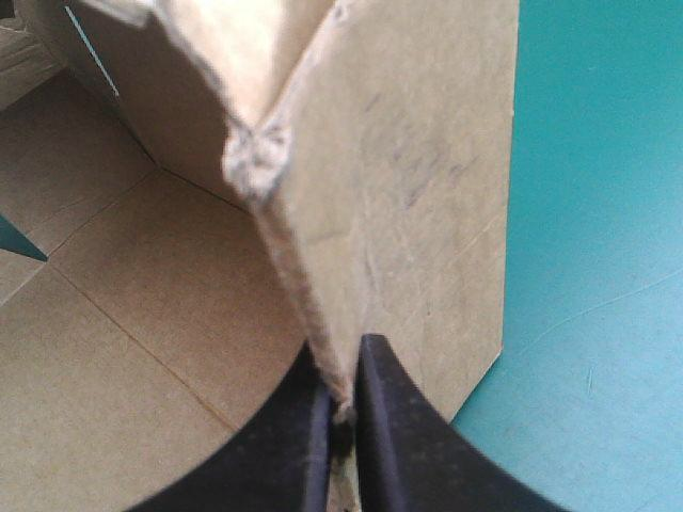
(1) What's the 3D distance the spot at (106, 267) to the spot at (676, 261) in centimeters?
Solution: 29
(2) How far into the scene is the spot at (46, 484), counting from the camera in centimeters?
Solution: 24
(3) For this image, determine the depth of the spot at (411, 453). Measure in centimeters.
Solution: 7
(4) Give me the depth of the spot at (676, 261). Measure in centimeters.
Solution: 24
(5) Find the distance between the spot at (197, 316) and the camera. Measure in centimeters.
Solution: 27
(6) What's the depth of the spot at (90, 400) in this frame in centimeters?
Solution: 26
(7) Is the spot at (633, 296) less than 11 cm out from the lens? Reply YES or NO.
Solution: NO
